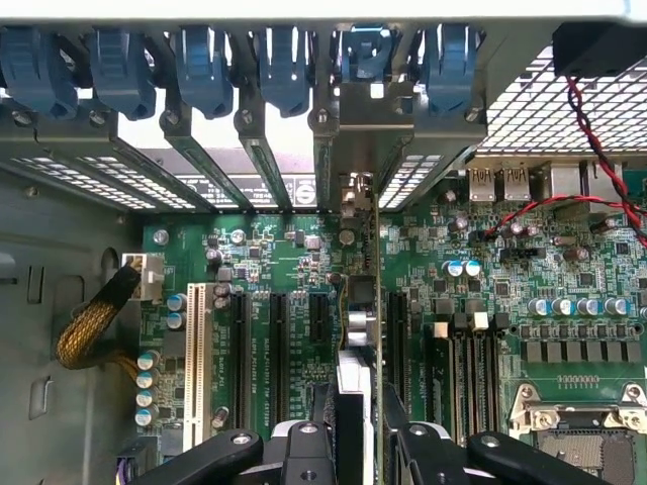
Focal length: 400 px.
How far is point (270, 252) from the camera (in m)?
0.21
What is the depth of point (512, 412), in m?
0.20
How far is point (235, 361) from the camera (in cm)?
20.8
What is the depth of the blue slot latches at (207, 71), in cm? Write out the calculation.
Actual size ~ 1.2 cm
Edges: (178, 76), (226, 68)
Size in pixels = sqrt((226 - 178)**2 + (76 - 68)**2) = 49 px
Depth = focal length * actual size / size in pixels = 400 * 1.2 / 49 = 9.8 cm
